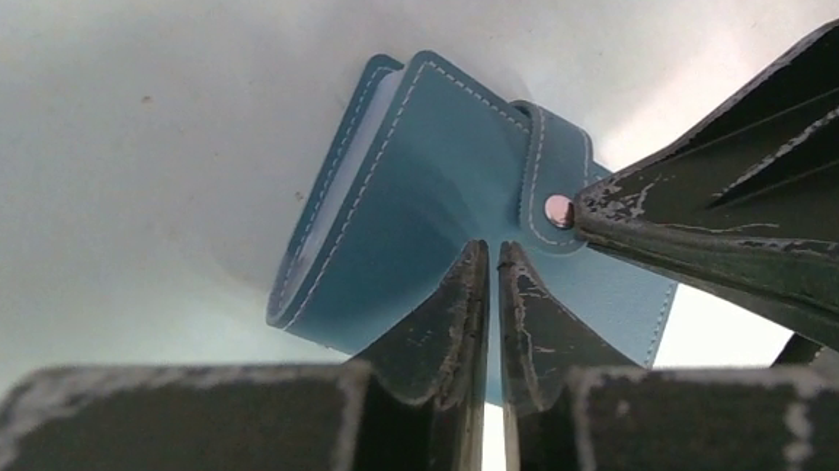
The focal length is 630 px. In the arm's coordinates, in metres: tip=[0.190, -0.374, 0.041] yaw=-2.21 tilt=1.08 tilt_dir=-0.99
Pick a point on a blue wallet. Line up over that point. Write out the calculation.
Blue wallet: at (451, 160)
Spot straight below the gripper: (432, 253)
Gap right in the picture ≈ -0.007 m (as if seen from straight overhead; perspective puts the point's pixel right of the landing spot)
Gap up in the picture ≈ 0.023 m
Picture right, in the arm's axes = (cos(yaw), sin(yaw)) = (cos(-2.21), sin(-2.21)) = (-0.597, -0.803)
Picture up, in the arm's axes = (-sin(yaw), cos(yaw)) = (0.803, -0.597)
Move = gap right × picture right + gap up × picture up = -0.007 × (-0.597, -0.803) + 0.023 × (0.803, -0.597) = (0.023, -0.008) m
Goal = tip + move = (0.190, -0.374) + (0.023, -0.008) = (0.213, -0.382) m
Distance to move = √(0.023² + (-0.008)²) = 0.024 m
Lined up to begin with (within 0.02 m)? 0.024 ≥ 0.02, so no
